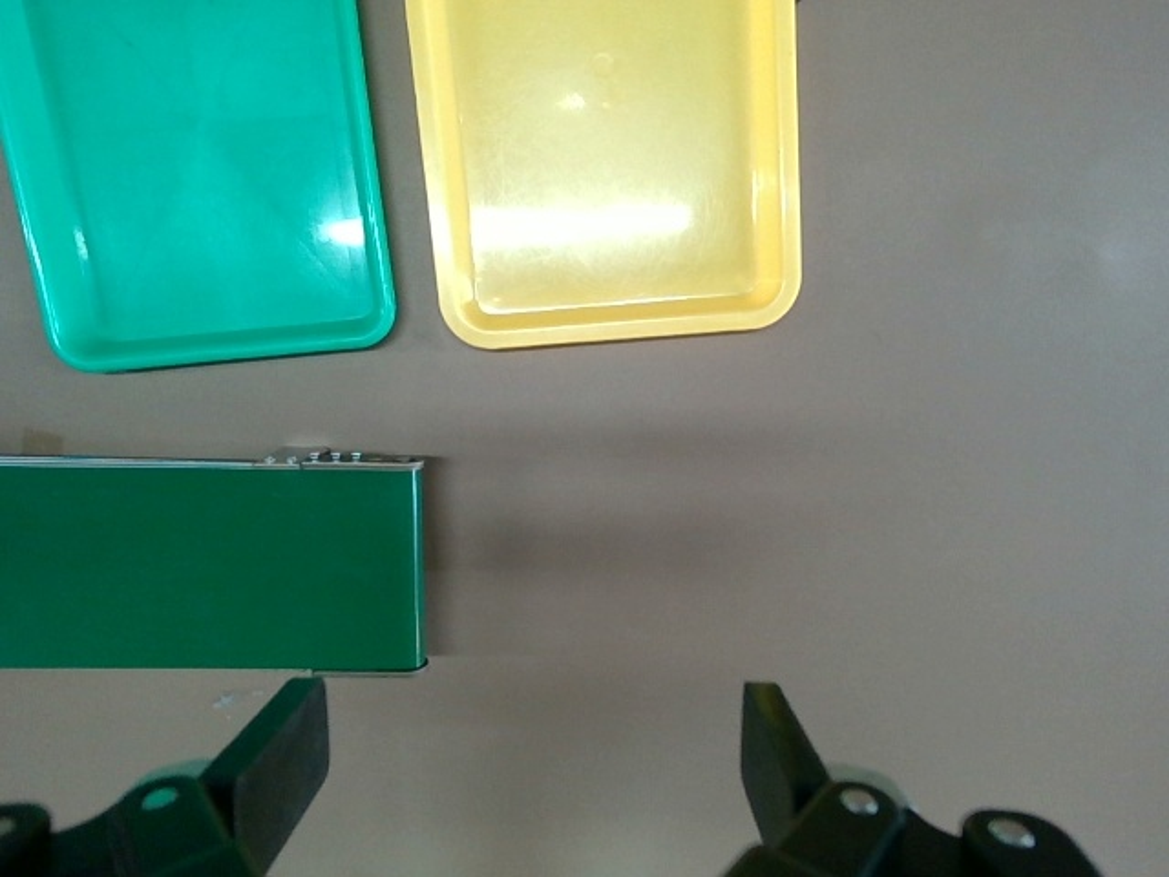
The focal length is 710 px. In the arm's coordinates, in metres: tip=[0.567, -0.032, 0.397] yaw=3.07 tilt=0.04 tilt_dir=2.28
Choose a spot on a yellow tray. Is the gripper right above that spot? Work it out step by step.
Yellow tray: pixel (603, 165)
Going straight down, the gripper lands at: (554, 443)
Error right in the picture ~ 0.040 m
Error up in the picture ~ 0.208 m
Picture right, in the arm's axes = (cos(yaw), sin(yaw)) = (cos(3.07), sin(3.07)) = (-0.997, 0.072)
Picture up, in the arm's axes = (-sin(yaw), cos(yaw)) = (-0.072, -0.997)
Move = error right * picture right + error up * picture up = 0.040 * (-0.997, 0.072) + 0.208 * (-0.072, -0.997) = (-0.055, -0.204) m
Goal = tip + move = (0.567, -0.032) + (-0.055, -0.204) = (0.512, -0.236) m
Distance to move = sqrt((-0.055)**2 + (-0.204)**2) = 0.211 m
Lined up (within 0.02 m)? 0.211 >= 0.02, so no
